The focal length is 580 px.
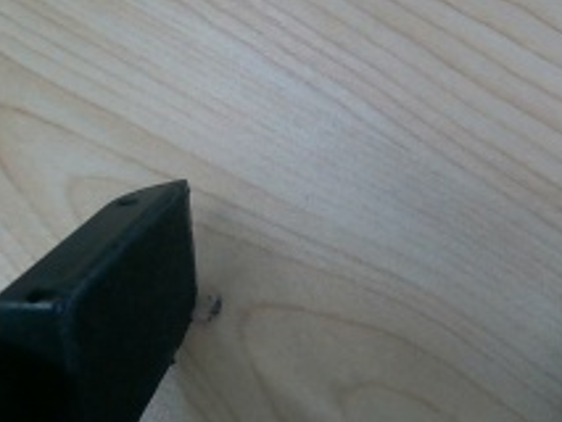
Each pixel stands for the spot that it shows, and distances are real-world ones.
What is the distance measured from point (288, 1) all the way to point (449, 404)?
9.4 centimetres

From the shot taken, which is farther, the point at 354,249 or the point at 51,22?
the point at 51,22

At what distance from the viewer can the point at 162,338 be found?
82 mm

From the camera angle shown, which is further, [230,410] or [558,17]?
[558,17]

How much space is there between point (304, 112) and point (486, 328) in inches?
2.20

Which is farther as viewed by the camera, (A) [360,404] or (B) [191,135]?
(B) [191,135]

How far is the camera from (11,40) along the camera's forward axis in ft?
0.454

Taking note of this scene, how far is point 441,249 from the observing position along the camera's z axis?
4.00 inches

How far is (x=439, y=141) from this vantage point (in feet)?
0.365

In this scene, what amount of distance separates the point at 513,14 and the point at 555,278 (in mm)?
63

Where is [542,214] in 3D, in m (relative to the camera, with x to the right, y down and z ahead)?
(0.049, 0.001, 0.101)

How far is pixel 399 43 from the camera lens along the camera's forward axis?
124mm

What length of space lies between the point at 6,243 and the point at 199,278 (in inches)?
1.48

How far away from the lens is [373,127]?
4.52 inches

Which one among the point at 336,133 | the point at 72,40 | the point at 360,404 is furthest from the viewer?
the point at 72,40

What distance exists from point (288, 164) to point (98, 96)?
0.045m

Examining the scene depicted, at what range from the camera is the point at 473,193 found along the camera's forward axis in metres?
0.105

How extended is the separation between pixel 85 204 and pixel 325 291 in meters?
0.050

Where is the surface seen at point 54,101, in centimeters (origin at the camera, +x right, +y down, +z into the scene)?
(-4.7, -2.3, 12.9)

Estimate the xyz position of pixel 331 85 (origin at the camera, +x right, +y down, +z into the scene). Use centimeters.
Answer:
(1.1, -2.7, 12.1)

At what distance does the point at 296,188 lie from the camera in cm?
11.1

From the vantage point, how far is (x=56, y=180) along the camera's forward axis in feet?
0.393

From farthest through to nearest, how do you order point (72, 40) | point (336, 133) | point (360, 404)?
point (72, 40) > point (336, 133) > point (360, 404)
